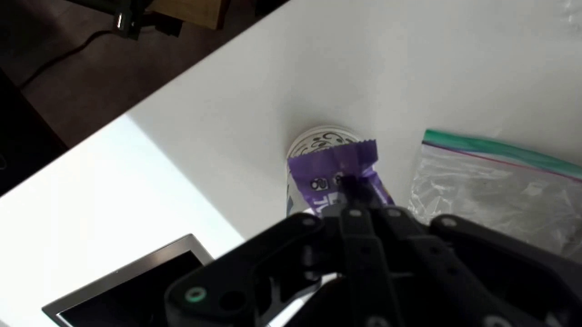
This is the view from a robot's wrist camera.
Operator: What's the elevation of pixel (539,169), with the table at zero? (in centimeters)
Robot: Roughly 2.0 centimetres.
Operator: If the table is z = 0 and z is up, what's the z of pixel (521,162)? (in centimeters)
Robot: Roughly 1.6 centimetres.
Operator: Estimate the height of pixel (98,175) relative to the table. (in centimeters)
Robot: Roughly 0.0 centimetres.
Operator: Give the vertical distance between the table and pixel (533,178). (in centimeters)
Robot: Roughly 1.9 centimetres.
